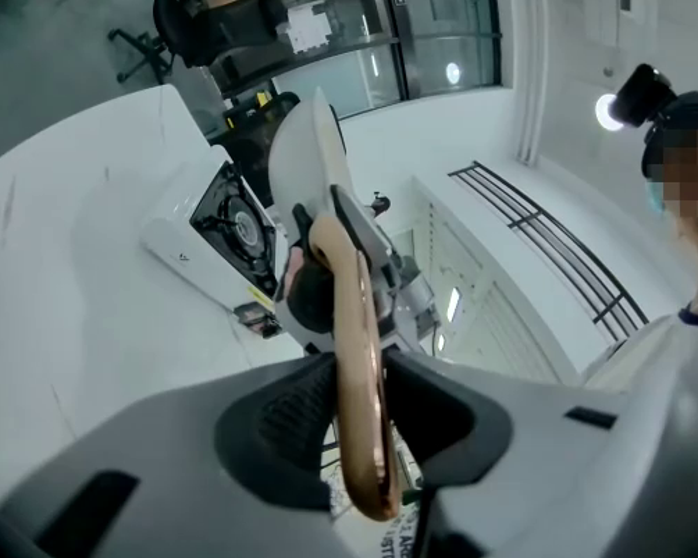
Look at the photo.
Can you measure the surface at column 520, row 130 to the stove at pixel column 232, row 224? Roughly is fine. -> 4.9 m.
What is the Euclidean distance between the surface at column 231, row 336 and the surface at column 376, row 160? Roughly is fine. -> 3.3 m.
